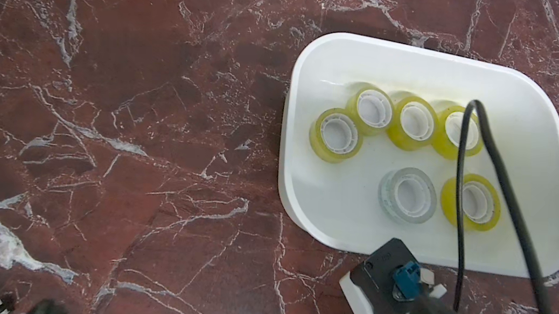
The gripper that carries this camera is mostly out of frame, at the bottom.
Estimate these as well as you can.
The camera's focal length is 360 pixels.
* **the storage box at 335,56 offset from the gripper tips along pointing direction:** 247mm
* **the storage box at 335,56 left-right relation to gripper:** right
